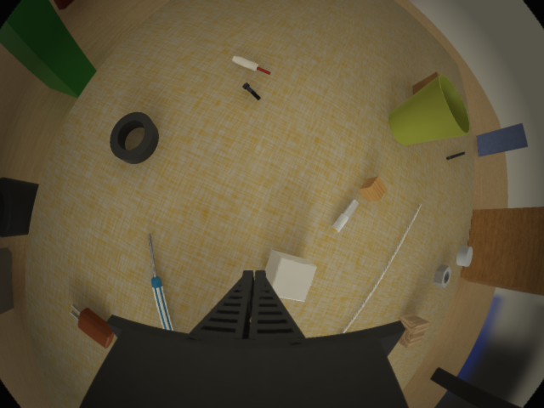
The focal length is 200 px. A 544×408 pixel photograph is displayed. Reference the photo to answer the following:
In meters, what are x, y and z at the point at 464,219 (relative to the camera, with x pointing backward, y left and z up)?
(-0.320, -0.456, -0.037)

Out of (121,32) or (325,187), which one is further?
(121,32)

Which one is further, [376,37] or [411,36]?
[411,36]

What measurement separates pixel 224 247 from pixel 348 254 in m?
0.15

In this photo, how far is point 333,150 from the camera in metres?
0.23

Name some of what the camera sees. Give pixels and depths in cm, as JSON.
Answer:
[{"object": "plug", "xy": [93, 326], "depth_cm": 13.1}, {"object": "cube", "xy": [290, 275], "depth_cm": 17.1}, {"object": "screwdriver", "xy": [159, 292], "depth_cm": 16.5}, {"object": "bolt", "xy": [251, 91], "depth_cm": 20.2}, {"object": "battery", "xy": [345, 216], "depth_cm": 21.8}, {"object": "block", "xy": [373, 189], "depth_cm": 21.6}]

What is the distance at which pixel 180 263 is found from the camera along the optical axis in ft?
0.60

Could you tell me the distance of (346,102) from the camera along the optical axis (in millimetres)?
239

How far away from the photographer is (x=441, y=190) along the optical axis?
0.29m

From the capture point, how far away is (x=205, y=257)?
0.19m

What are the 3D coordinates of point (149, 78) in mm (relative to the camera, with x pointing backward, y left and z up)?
(-178, 148, 151)

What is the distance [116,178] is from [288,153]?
192 millimetres

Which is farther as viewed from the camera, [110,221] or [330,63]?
[330,63]

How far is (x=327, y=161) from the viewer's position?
226 millimetres

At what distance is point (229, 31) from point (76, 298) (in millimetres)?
404

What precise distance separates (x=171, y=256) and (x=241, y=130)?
5.90 inches

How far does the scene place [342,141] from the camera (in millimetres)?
233

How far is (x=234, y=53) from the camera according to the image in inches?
8.04
